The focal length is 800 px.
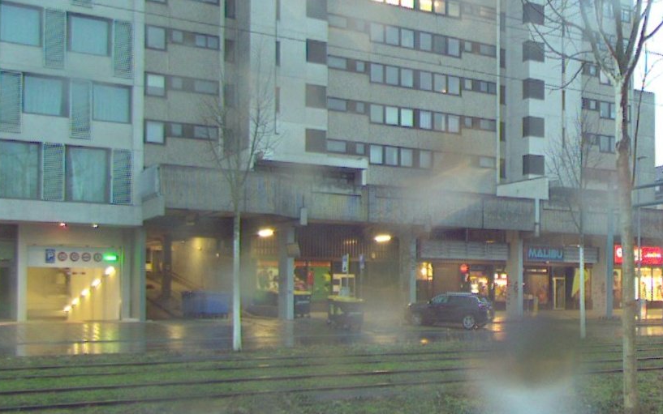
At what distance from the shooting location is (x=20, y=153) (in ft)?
116

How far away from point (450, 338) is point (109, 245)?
23.8m

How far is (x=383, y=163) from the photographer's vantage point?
185 feet

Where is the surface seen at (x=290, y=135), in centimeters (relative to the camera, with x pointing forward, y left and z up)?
(5094, 248, 426)

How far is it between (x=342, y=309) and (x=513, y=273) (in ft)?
52.3

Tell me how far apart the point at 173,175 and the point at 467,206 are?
651 inches

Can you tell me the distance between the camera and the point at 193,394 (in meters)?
8.52

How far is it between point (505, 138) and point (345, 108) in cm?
1391

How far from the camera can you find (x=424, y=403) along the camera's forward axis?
8370mm

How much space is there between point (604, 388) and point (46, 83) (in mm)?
33371

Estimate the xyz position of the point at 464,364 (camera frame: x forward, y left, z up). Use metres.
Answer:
(12.00, -2.04, -2.33)

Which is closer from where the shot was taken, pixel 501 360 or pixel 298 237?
pixel 501 360

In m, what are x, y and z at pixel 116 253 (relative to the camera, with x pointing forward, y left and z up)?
(39.01, 10.17, -2.18)

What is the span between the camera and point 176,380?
1021 cm

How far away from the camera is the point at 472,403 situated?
27.7ft

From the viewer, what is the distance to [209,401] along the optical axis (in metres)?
8.31

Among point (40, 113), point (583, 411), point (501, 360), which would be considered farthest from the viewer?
point (40, 113)

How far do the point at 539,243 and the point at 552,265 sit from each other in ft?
34.4

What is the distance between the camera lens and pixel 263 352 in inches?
576

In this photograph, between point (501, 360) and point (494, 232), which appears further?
point (494, 232)

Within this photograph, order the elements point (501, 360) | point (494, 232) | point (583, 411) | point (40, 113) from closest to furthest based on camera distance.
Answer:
point (583, 411) → point (501, 360) → point (40, 113) → point (494, 232)

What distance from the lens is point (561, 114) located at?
61.1m

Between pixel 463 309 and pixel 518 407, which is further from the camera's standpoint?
pixel 463 309
